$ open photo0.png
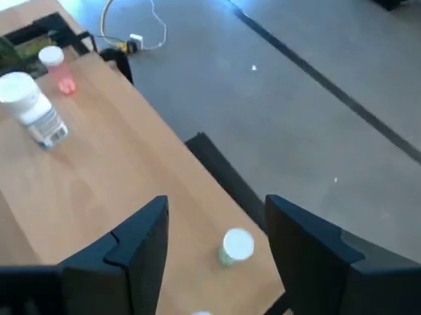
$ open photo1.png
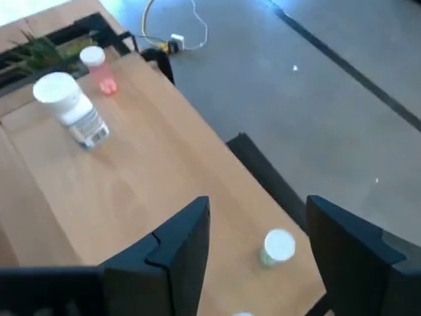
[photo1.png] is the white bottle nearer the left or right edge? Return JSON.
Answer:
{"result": "left"}
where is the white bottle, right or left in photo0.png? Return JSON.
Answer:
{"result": "left"}
